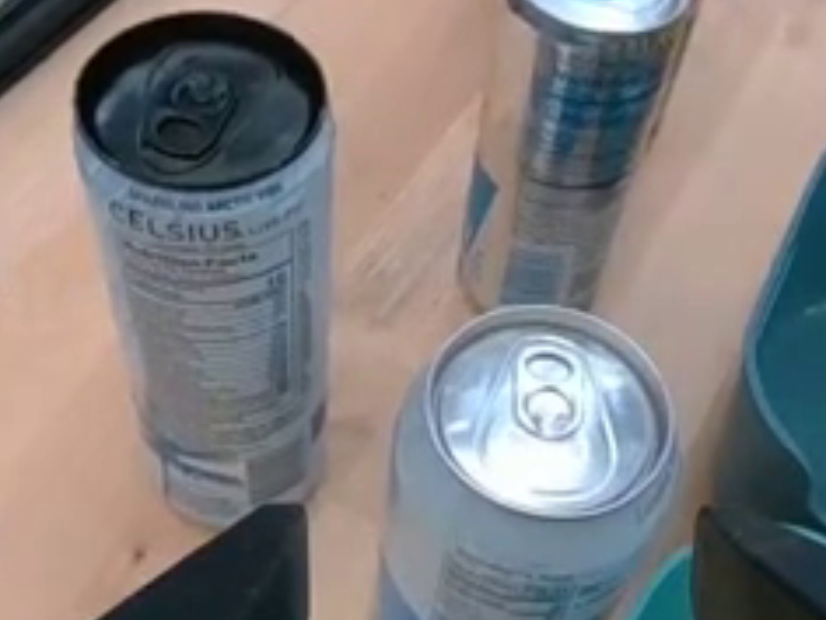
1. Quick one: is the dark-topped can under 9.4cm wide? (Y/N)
Y.
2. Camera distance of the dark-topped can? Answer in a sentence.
The dark-topped can sits about 24.4cm away.
